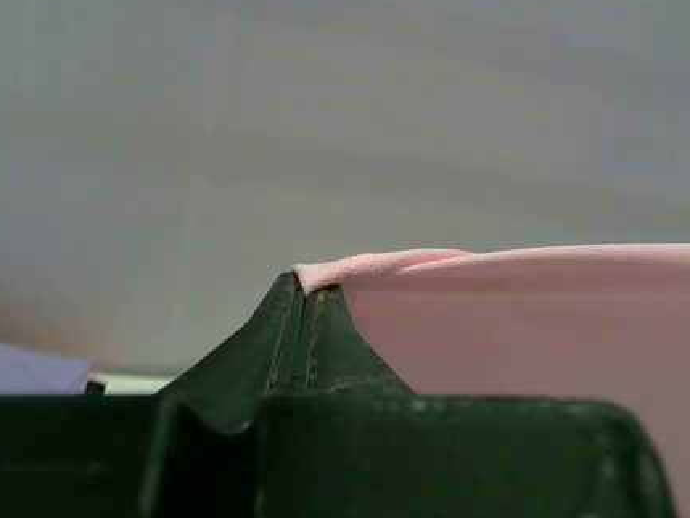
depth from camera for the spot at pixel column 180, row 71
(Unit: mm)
Approx. 668 millimetres.

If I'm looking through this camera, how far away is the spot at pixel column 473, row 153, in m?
Approx. 0.805 metres.

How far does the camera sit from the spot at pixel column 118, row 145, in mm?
Approx. 699 millimetres.

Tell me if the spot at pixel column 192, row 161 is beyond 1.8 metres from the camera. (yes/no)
No.

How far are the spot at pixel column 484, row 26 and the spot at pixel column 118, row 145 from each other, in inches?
Approx. 17.3 inches.

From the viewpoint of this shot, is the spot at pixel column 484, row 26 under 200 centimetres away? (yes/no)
Yes.

